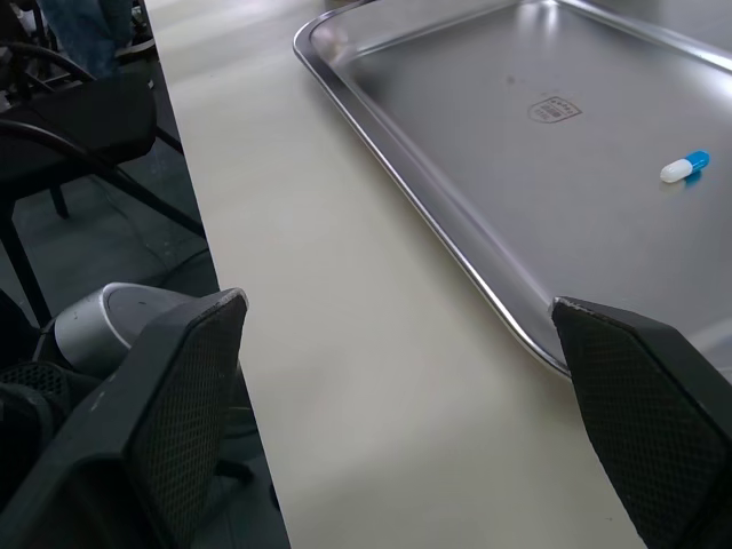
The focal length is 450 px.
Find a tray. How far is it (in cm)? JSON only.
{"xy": [527, 122], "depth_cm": 21.8}
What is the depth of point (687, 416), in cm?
6.1
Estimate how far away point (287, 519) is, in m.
0.123
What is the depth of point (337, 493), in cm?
12.5
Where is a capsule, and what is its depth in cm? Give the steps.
Position in the image: (682, 168)
Endpoints: (662, 178), (708, 156)
Size in pixels = sqrt((708 - 662)^2 + (178 - 156)^2) = 51 px
True size ≈ 1.9 cm
Distance = focal length * true size / size in pixels = 450 * 1.9 / 51 = 16.8 cm
